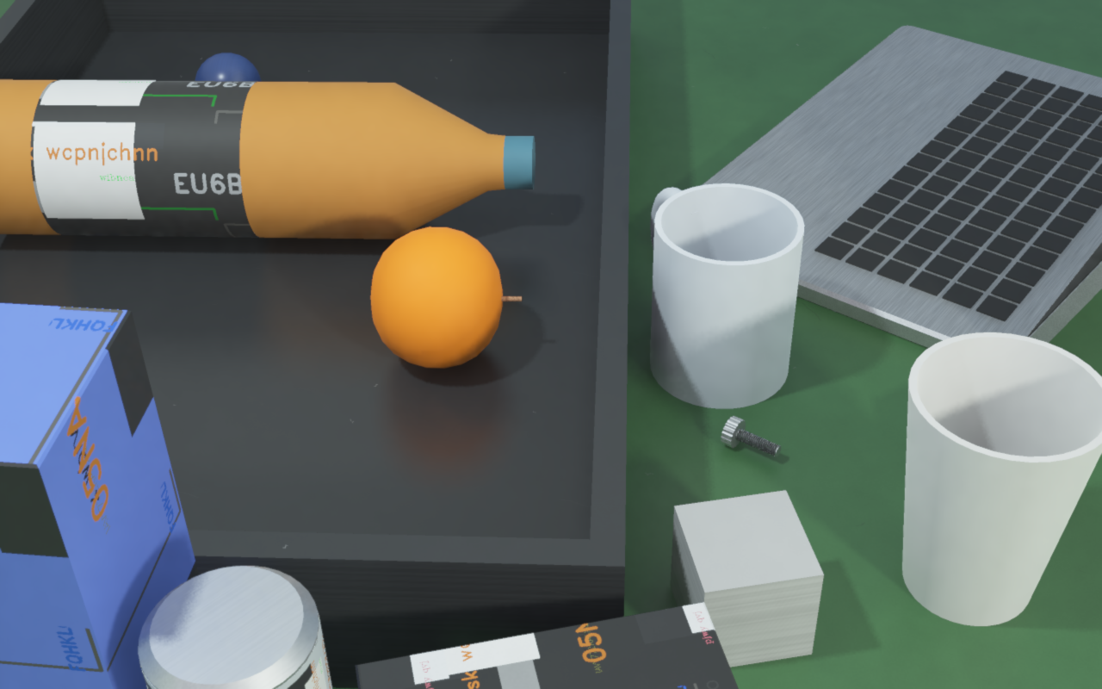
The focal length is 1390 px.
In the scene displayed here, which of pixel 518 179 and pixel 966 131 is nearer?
pixel 518 179

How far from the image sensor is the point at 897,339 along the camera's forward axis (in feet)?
2.383

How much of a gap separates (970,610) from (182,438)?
1.215ft

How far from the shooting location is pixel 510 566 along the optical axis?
507 millimetres

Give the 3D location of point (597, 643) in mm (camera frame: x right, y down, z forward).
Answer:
(16, 104, 482)

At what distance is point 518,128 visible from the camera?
903mm

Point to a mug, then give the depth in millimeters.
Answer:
(723,303), 646 millimeters

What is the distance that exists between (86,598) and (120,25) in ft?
2.356

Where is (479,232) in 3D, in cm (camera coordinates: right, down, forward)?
(-4.1, -6.5, 80.8)

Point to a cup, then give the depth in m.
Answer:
(984,496), 0.520 m

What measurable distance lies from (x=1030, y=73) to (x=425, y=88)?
1.340 feet

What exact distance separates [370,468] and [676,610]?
20.8 centimetres

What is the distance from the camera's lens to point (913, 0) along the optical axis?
3.453 feet

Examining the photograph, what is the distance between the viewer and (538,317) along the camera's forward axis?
2.435 feet

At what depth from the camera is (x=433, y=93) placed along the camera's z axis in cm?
94.3

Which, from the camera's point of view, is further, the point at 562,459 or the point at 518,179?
the point at 518,179

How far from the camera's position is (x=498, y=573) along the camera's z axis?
509 mm

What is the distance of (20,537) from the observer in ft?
1.269

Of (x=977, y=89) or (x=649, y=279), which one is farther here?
(x=977, y=89)
